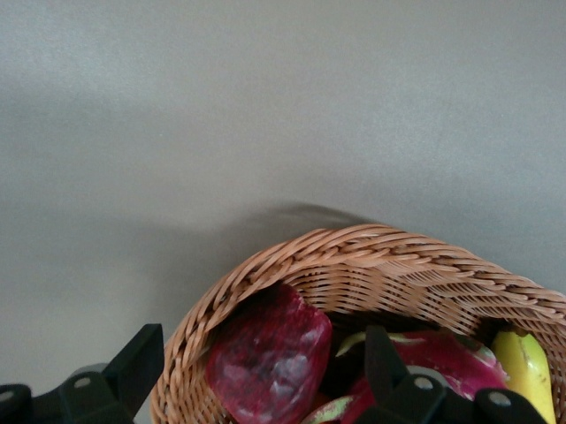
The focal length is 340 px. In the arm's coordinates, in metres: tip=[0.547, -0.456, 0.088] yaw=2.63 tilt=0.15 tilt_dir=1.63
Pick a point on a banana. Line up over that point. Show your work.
Banana: at (522, 357)
Where the gripper would land: (262, 306)
Gap right in the image: about 0.170 m
Gap up in the image: about -0.047 m
Image right, in the arm's axes = (cos(yaw), sin(yaw)) = (cos(2.63), sin(2.63)) = (-0.872, 0.490)
Image up, in the arm's axes = (-sin(yaw), cos(yaw)) = (-0.490, -0.872)
Move = gap right * image right + gap up * image up = 0.170 * (-0.872, 0.490) + (-0.047) * (-0.490, -0.872) = (-0.125, 0.124) m
Target = tip + move = (0.547, -0.456) + (-0.125, 0.124) = (0.422, -0.332) m
Length of the move = sqrt((-0.125)^2 + 0.124^2) = 0.176 m
Lined up before the move (within 0.02 m)? 0.176 >= 0.02, so no
